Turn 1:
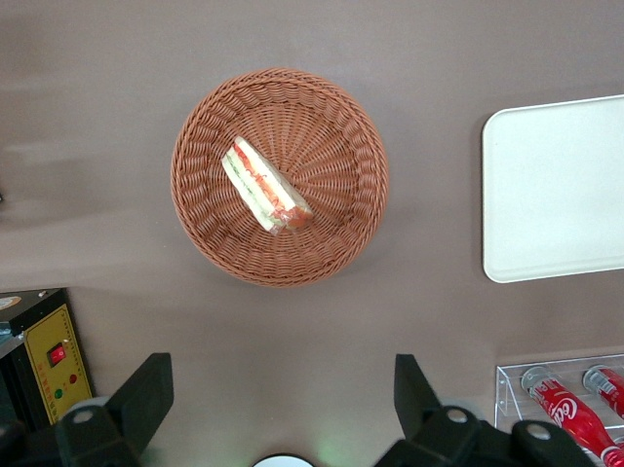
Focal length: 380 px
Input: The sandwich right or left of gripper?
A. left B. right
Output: A.
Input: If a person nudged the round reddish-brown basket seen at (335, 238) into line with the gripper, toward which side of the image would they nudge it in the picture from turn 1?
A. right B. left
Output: B.
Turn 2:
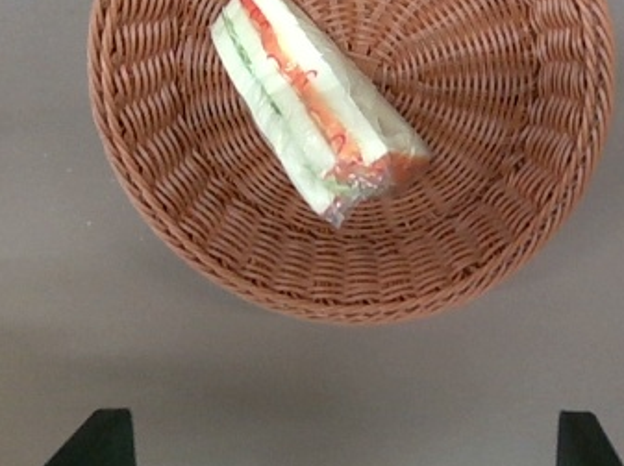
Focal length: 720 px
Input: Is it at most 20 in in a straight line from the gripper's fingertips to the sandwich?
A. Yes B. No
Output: A.
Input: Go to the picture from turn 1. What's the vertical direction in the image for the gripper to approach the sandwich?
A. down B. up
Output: B.
